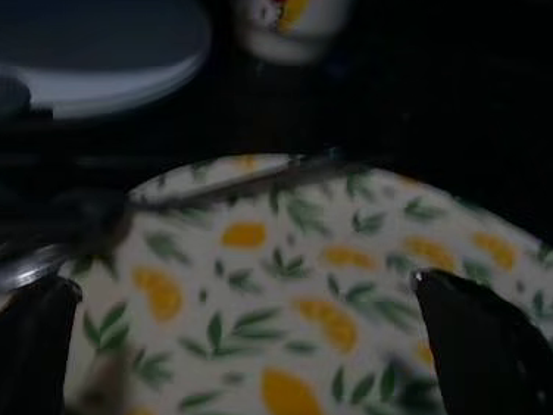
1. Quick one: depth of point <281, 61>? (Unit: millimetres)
380 millimeters
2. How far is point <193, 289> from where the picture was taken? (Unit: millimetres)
192 millimeters
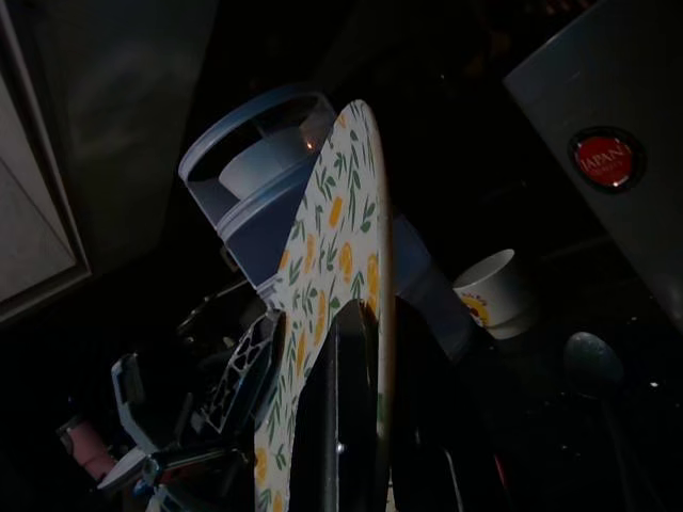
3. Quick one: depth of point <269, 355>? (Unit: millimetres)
213 millimeters
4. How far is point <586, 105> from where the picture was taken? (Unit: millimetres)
266 millimeters
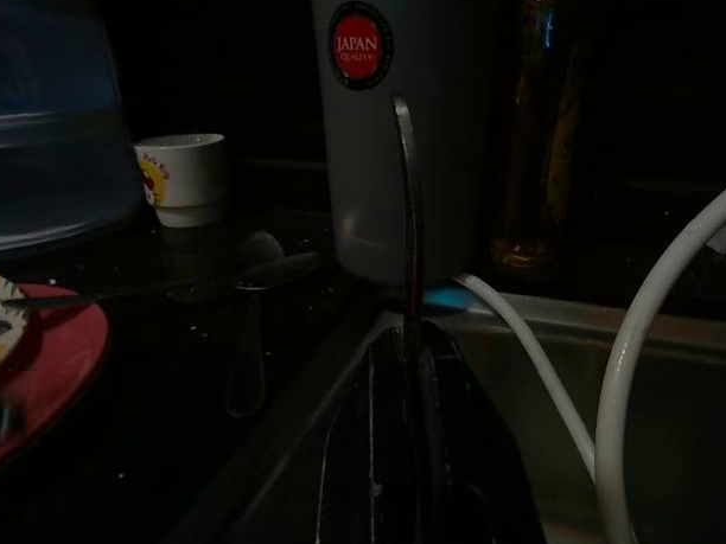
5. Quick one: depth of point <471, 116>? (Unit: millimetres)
303 millimeters
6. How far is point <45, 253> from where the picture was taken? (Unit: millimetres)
440 millimeters
